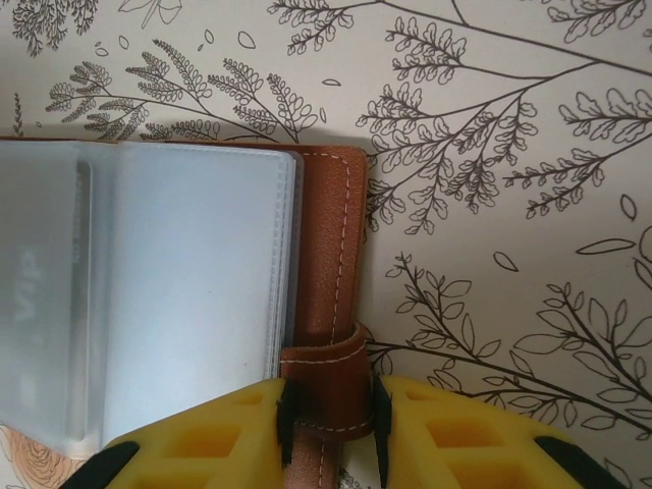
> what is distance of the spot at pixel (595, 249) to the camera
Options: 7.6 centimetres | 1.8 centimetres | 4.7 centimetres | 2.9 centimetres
7.6 centimetres
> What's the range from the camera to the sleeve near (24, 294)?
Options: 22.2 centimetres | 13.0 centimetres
13.0 centimetres
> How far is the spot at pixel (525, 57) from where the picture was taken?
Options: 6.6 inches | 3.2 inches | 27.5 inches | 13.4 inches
3.2 inches
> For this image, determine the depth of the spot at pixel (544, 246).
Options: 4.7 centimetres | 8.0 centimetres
8.0 centimetres
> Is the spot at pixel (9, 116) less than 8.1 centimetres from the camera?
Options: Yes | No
No
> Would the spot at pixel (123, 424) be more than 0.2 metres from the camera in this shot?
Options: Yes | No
No
